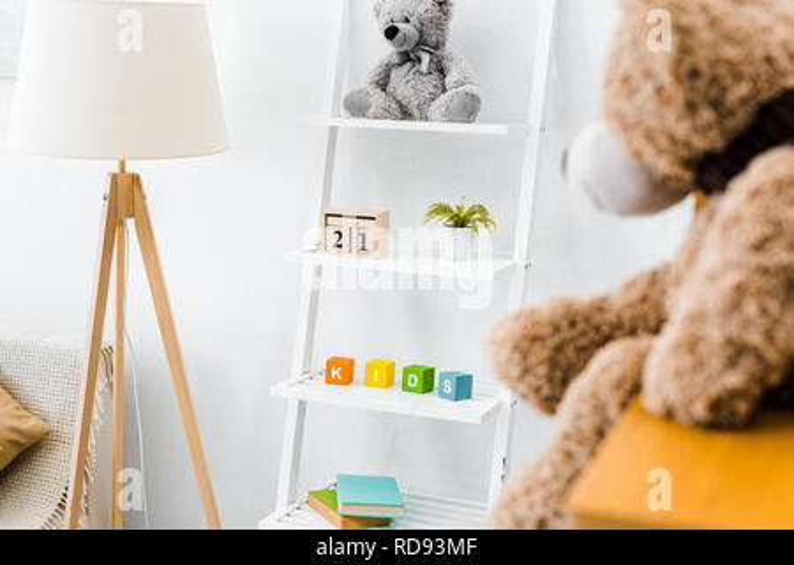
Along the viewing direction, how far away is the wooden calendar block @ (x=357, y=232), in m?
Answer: 3.38
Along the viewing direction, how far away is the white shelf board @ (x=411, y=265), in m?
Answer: 3.27
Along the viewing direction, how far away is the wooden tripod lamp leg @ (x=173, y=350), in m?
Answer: 3.45
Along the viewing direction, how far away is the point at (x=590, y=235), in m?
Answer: 3.47
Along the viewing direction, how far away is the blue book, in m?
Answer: 3.40
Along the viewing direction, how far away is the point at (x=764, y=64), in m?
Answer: 2.03
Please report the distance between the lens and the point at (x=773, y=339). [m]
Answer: 1.95
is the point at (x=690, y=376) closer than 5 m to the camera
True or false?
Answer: True
